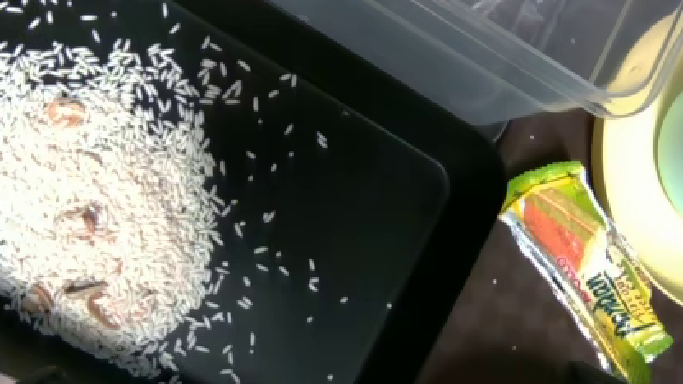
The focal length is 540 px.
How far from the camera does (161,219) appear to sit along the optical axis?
0.826ft

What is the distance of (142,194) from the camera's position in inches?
9.85

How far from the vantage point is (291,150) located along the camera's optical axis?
0.889 feet

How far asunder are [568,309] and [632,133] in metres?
0.11

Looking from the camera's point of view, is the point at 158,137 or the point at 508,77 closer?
the point at 508,77

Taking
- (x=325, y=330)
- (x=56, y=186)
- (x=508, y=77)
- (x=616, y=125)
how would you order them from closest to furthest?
(x=508, y=77), (x=56, y=186), (x=325, y=330), (x=616, y=125)

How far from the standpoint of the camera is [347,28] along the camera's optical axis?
0.772ft

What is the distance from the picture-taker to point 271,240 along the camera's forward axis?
0.872 feet

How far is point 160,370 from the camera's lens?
0.25 meters

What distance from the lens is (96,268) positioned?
0.796 ft

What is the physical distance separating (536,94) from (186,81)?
0.524ft

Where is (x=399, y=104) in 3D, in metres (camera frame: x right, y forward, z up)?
(0.028, 0.267, 0.043)

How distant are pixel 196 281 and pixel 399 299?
0.344 ft

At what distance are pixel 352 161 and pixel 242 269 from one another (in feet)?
0.26

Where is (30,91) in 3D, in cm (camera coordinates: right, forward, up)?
(-14.5, 24.0, 4.7)

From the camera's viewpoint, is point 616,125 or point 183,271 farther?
point 616,125

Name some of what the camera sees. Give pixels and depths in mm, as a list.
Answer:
- shallow black tray (388, 237): 282 mm

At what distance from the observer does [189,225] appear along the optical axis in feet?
0.84
